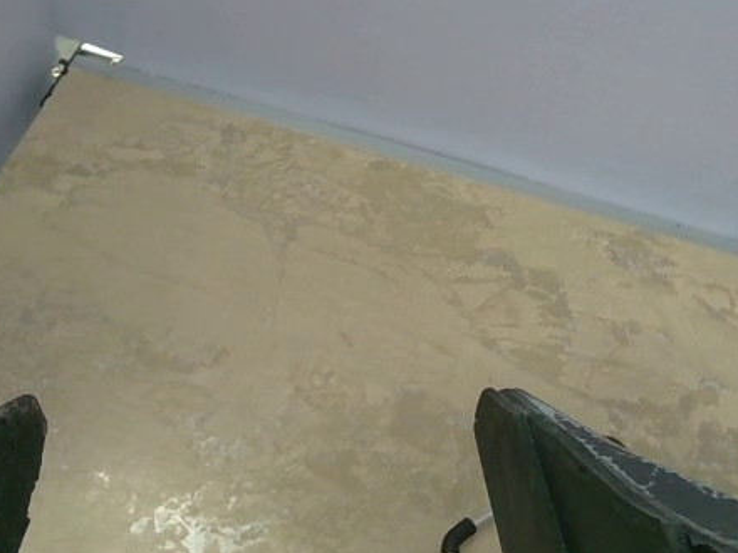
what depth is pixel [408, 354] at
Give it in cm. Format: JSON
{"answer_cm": 51.0}
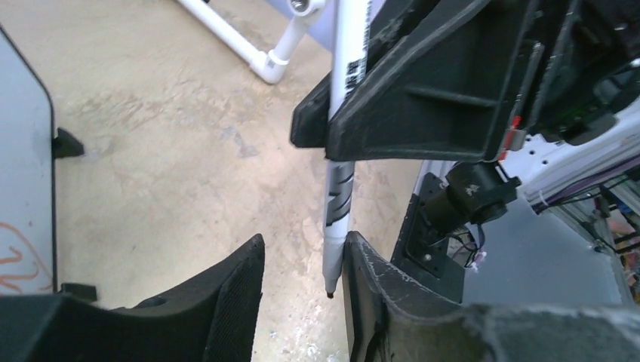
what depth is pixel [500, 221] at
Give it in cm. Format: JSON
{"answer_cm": 63.2}
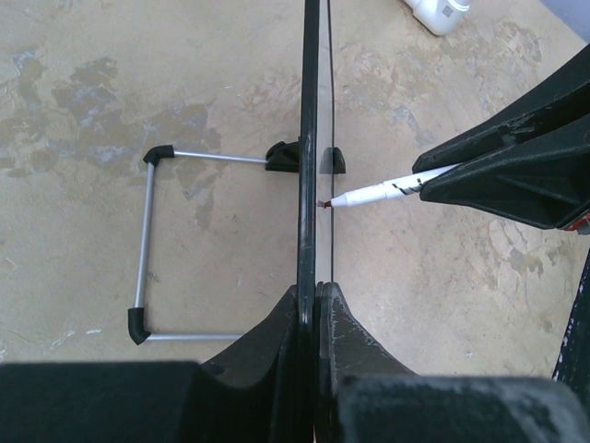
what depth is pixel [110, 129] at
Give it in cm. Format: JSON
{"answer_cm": 34.1}
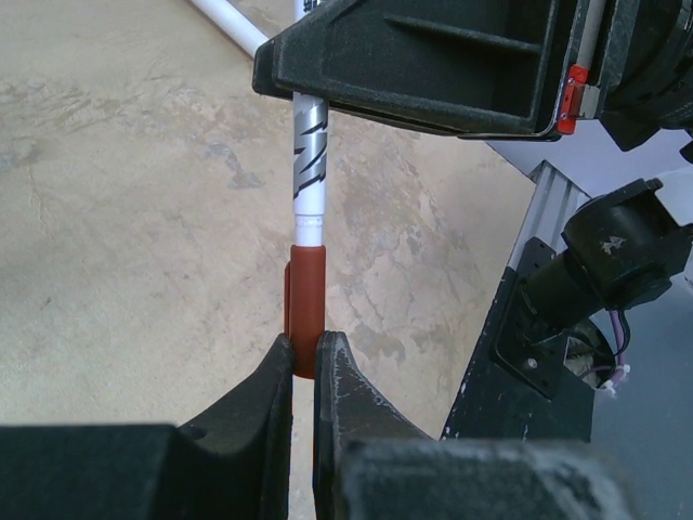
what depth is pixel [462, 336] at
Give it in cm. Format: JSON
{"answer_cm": 40.9}
